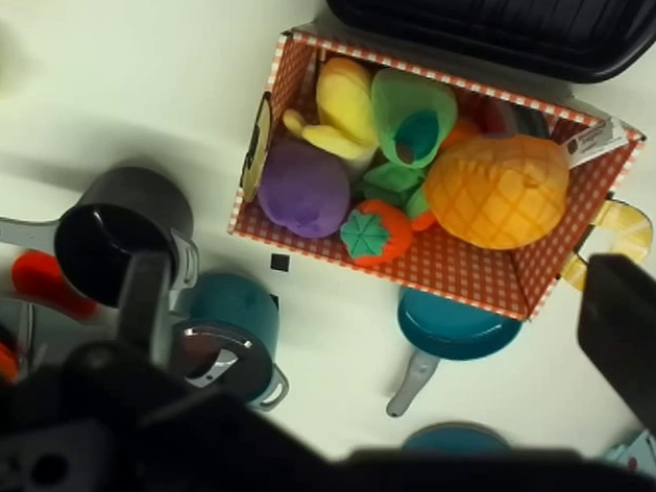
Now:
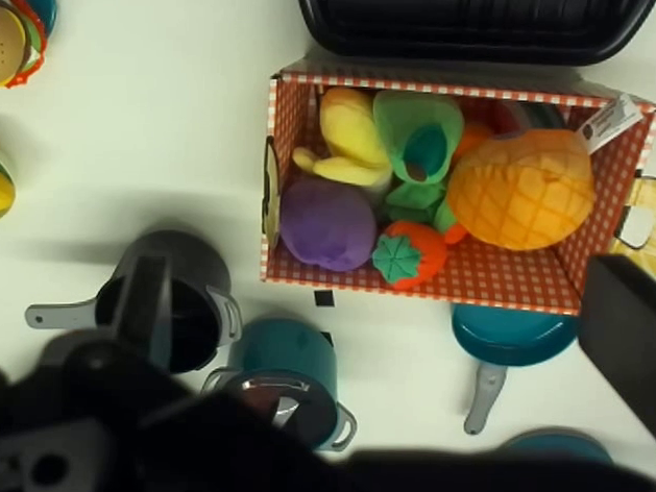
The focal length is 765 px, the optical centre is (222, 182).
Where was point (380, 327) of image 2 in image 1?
[328, 300]
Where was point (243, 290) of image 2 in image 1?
[203, 240]
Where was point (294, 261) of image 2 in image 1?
[264, 219]
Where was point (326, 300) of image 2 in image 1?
[282, 265]
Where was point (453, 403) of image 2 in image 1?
[381, 385]
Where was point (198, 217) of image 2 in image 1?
[173, 160]
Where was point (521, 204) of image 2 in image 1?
[497, 204]
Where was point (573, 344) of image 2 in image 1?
[511, 346]
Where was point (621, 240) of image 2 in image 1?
[578, 256]
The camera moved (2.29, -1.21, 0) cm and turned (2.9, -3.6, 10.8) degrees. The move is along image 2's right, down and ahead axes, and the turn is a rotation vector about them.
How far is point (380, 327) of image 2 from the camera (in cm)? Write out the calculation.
In image 1: (328, 300)
Lens distortion: small
Corrected for the turn = (328, 300) rotated by (-2.9, 3.6, -10.8) degrees = (403, 314)
Parallax in x = 403 − 380 = 23 px
Pixels from centre = 403 − 222 = 181 px
Depth = (focal length × move right − pixels from centre × move ahead) ÷ parallax = (765 × 2.29 − 181 × 0) ÷ 23 = (1751.85 − 0) ÷ 23 = 1751.85 ÷ 23 = 76.2 cm
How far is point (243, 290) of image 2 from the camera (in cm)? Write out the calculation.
In image 1: (203, 240)
Lens distortion: small
Corrected for the turn = (203, 240) rotated by (-2.9, 3.6, -10.8) degrees = (266, 277)
Parallax in x = 266 − 243 = 23 px
Pixels from centre = 266 − 222 = 44 px
Depth = (focal length × move right − pixels from centre × move ahead) ÷ parallax = (765 × 2.29 − 44 × 0) ÷ 23 = (1751.85 − 0) ÷ 23 = 1751.85 ÷ 23 = 76.2 cm
